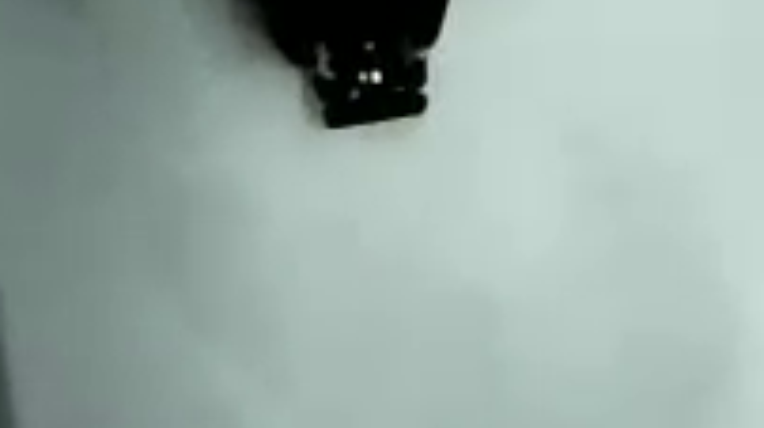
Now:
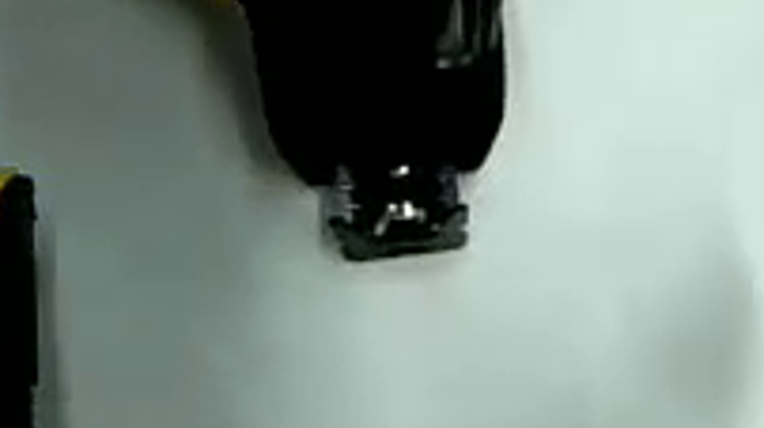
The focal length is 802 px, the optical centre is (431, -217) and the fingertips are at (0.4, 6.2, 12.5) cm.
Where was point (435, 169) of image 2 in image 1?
[396, 42]
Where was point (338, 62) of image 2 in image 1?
out of view
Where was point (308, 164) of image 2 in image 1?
[292, 43]
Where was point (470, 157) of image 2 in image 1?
[424, 32]
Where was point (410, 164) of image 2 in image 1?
[379, 48]
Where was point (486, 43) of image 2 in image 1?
out of view
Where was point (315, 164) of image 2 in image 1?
[298, 43]
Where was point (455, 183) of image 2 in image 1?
[414, 54]
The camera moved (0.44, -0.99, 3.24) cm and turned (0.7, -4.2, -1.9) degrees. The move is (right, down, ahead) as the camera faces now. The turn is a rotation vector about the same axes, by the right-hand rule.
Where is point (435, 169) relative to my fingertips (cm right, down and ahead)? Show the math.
Match in image 1: (396, 42)
Lens distortion: too large to triangulate
Depth: about 13.7 cm
Right of the camera: about 0.1 cm
Down from the camera: about 7.2 cm
Offset = (right, down, depth) - fingertips = (0.1, 7.2, 13.7) - (0.4, 6.2, 12.5) = (-0.3, 1.0, 1.2) cm
If I closed now, would that point be between the fingertips? maybe
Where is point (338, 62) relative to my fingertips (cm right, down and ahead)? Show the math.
Match in image 1: out of view, so can't triangulate
Depth: about 13.0 cm
Right of the camera: about -1.6 cm
Down from the camera: about 4.7 cm
Offset = (right, down, depth) - fingertips = (-1.6, 4.7, 13.0) - (0.4, 6.2, 12.5) = (-2.0, -1.5, 0.5) cm
If I closed now, would that point be between the fingertips? maybe
